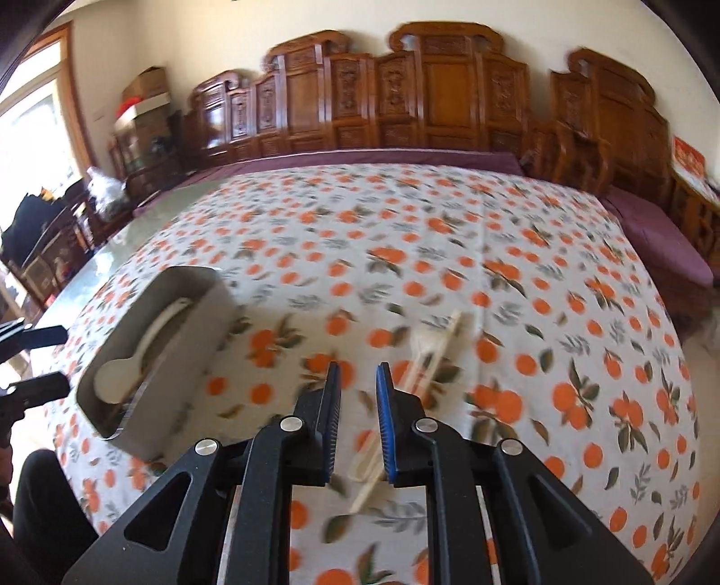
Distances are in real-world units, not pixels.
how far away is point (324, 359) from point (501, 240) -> 10.7 inches
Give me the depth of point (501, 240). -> 12.9 inches
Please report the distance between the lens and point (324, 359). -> 9.2 inches
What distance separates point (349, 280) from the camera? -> 12.0 inches
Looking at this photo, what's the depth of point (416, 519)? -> 5.3 inches
